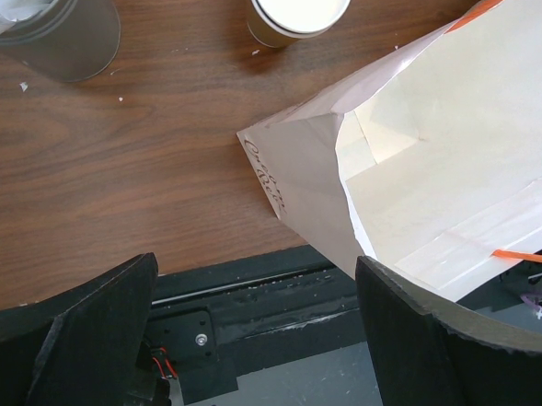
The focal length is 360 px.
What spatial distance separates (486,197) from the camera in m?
0.25

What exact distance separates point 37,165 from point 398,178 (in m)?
0.36

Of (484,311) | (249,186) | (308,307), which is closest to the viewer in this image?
(249,186)

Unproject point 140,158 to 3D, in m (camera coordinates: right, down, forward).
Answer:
(-0.139, -0.047, 0.381)

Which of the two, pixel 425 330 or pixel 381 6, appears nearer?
pixel 425 330

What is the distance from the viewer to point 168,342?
412 mm

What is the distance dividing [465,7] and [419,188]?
291mm

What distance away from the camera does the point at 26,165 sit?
14.06 inches

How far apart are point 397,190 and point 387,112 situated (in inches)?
5.84

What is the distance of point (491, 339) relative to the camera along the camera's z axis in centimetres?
6.7

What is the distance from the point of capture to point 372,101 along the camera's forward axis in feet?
1.42

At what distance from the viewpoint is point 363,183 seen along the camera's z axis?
0.39 meters

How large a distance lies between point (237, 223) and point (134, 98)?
0.17 m

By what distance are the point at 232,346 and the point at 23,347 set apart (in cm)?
39.0

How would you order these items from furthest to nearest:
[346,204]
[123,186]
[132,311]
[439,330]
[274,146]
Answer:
[123,186] → [274,146] → [346,204] → [132,311] → [439,330]

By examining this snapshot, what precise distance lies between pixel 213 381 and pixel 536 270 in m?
0.48

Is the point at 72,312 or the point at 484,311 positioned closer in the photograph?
the point at 72,312

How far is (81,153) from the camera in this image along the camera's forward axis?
1.205 ft

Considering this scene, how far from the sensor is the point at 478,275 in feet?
0.60

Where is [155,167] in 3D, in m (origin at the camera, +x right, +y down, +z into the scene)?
(-0.124, -0.039, 0.386)

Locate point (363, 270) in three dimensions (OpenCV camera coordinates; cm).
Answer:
(3.6, 2.6, 13.8)

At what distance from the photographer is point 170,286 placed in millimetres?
411

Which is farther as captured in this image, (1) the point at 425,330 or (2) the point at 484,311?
(2) the point at 484,311
